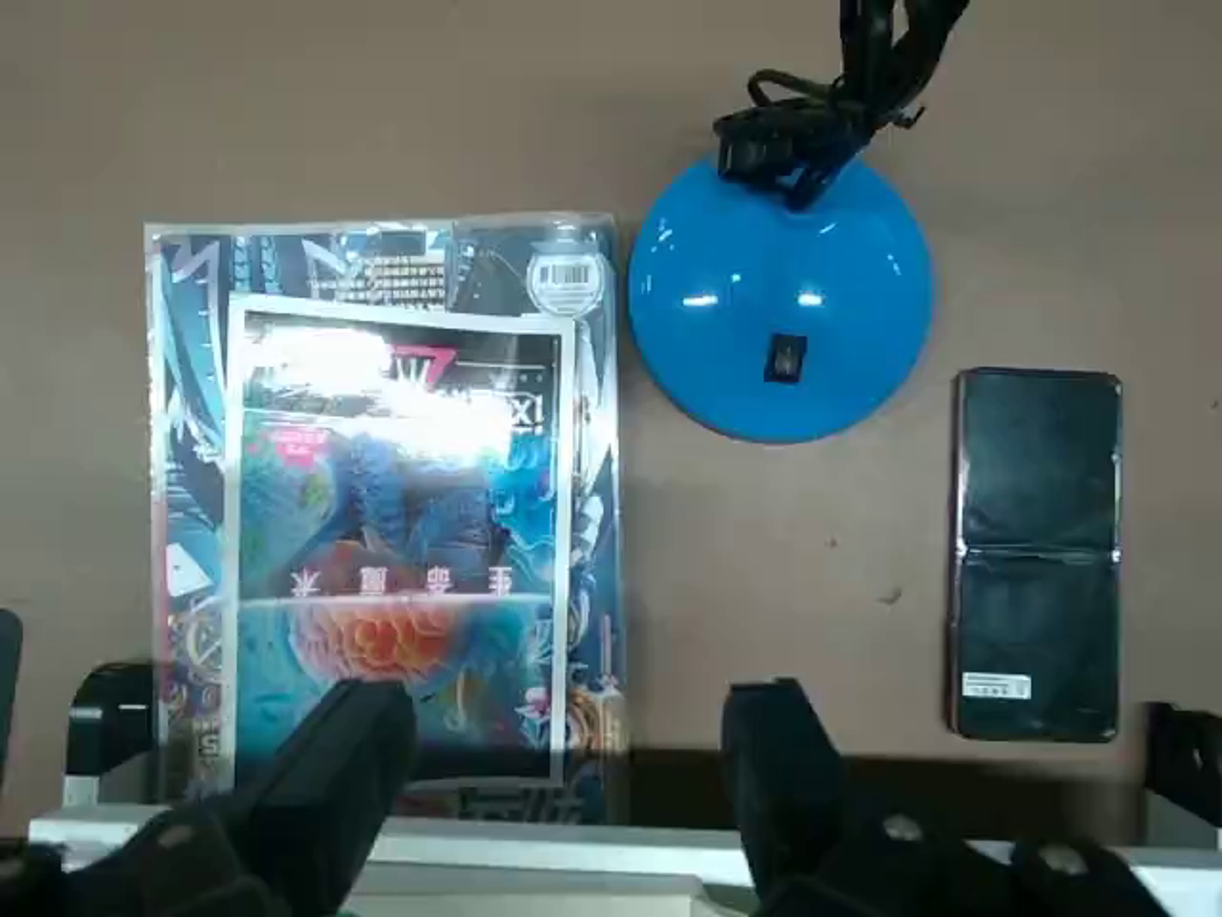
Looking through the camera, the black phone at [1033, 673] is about 33 cm away.
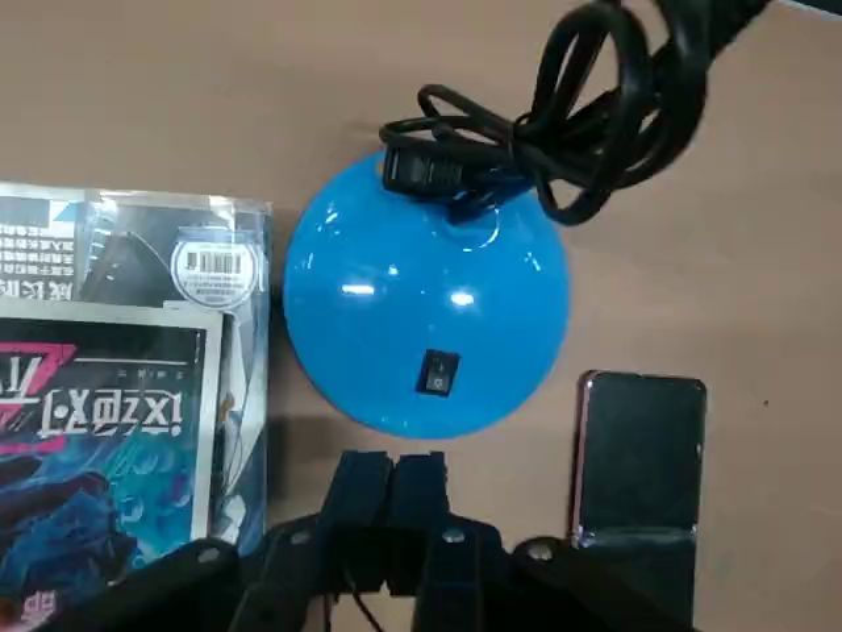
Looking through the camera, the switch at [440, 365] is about 21 cm away.
